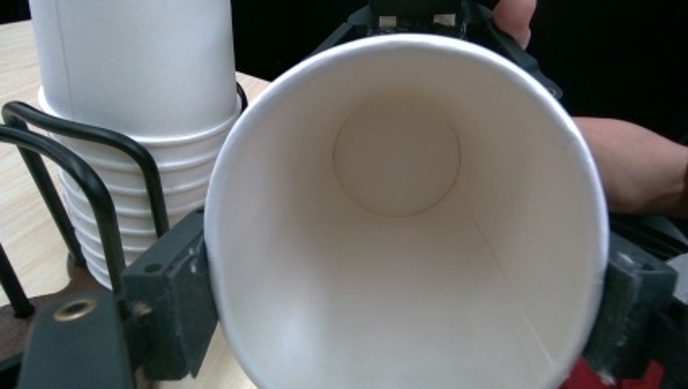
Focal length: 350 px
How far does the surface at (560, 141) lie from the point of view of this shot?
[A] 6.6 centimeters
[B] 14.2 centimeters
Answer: [A]
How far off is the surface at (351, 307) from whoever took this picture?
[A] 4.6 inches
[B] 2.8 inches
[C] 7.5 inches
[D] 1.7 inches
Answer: [A]
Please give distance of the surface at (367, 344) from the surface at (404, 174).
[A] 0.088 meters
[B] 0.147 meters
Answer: [A]
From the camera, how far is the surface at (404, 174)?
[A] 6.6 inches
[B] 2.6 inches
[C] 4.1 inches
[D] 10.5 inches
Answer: [A]
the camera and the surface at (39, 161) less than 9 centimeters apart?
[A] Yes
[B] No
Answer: [B]
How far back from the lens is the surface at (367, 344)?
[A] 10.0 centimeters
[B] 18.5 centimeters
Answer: [A]
